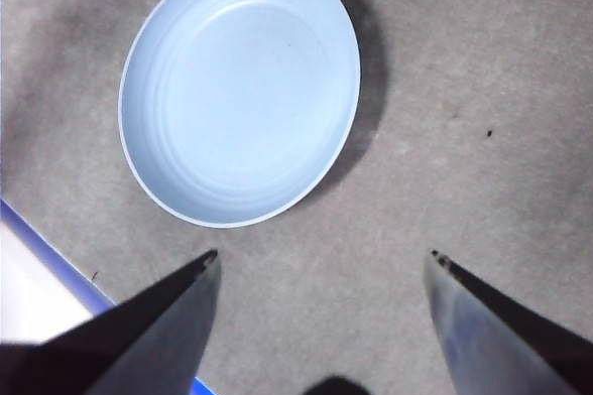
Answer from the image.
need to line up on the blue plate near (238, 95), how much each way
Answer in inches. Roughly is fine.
You'd go 3 inches left and 0 inches up.
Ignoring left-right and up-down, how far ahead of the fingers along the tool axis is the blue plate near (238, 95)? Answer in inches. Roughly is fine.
Approximately 9 inches.
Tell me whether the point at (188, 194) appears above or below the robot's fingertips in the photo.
In the photo, the point at (188, 194) is above the robot's fingertips.
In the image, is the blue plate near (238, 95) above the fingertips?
Yes.
